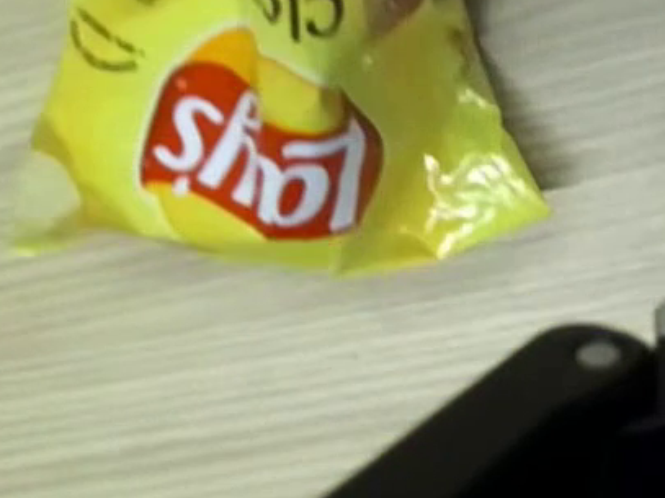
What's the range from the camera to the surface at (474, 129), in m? About 0.285m from the camera.
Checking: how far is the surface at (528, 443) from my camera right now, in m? Roughly 0.107m from the viewpoint.
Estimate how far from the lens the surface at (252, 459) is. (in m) 0.350m, roughly.
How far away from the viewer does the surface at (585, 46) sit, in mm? The surface at (585, 46) sits about 284mm away.
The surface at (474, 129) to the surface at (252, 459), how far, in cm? It comes to 12.1cm.
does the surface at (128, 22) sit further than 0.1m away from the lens yep
